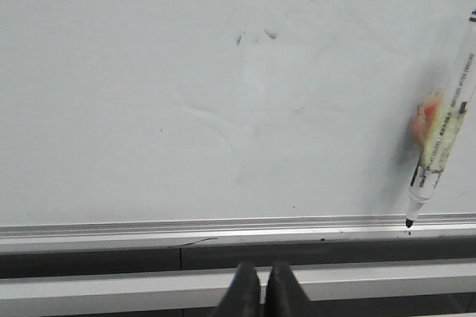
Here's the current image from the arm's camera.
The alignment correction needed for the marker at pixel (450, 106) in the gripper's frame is 10.8 cm to the right and 2.4 cm up.
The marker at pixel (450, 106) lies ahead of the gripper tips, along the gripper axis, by 13.8 cm.
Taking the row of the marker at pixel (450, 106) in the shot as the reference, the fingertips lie below it.
